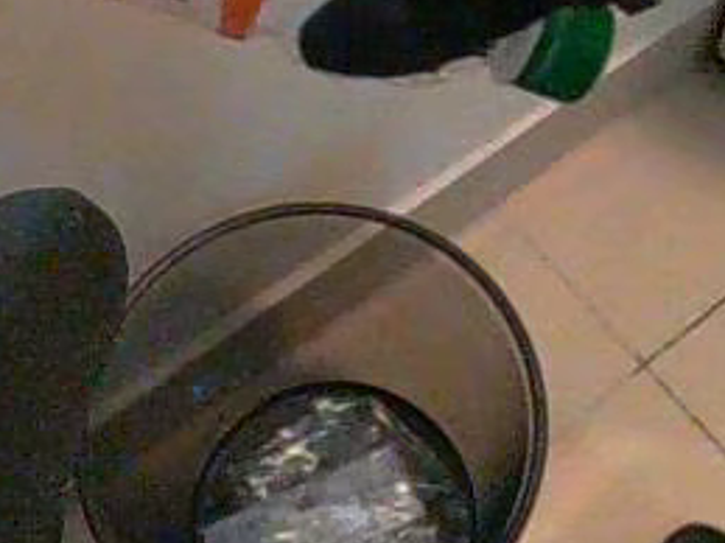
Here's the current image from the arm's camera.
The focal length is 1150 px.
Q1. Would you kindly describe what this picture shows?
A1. It shows a round, see-through container with a dark rim and crinkled, shiny material at its bottom, near a pale surface with a dark and green object on it, above a tiled floor.

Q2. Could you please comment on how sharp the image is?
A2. The image is rather blurry and grainy, with little fine detail.

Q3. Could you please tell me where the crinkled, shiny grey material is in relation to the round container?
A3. Inside it, at the bottom

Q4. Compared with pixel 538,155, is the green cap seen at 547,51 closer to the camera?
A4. yep

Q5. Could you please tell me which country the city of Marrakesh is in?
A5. Morocco

